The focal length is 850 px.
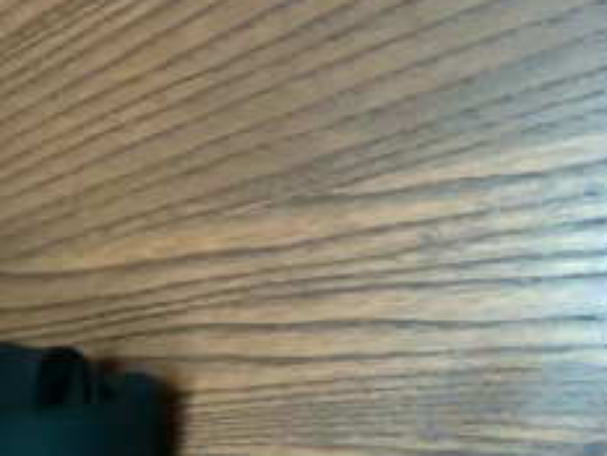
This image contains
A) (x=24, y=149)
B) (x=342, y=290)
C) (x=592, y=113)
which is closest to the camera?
(x=592, y=113)

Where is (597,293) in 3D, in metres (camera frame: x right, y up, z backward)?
(0.069, -0.015, -0.204)

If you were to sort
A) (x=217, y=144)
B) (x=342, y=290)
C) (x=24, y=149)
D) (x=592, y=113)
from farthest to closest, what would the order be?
(x=24, y=149), (x=217, y=144), (x=342, y=290), (x=592, y=113)

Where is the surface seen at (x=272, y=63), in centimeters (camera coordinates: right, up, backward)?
(-1.0, 4.9, -25.3)

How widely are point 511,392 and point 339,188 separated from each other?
0.071 meters

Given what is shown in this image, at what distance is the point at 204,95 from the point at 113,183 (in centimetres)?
4.4

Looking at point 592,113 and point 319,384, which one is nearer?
point 592,113

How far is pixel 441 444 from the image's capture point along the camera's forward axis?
21.8 cm

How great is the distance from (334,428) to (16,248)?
5.42 inches

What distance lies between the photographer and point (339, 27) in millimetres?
243

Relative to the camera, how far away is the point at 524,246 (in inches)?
8.39

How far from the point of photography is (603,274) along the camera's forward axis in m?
0.204

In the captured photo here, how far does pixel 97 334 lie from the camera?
10.85 inches

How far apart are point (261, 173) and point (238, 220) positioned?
0.016 m

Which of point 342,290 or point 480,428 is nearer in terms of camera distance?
point 480,428

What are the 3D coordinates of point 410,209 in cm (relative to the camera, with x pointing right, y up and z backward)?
(2.8, 0.5, -22.8)

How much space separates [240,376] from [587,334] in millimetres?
98

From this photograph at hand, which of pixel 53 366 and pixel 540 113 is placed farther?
pixel 53 366

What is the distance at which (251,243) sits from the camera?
0.251 meters

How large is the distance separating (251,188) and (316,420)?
0.070m

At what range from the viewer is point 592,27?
210 millimetres

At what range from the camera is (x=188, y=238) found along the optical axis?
10.30 inches

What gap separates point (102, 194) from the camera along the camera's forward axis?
11.05 inches
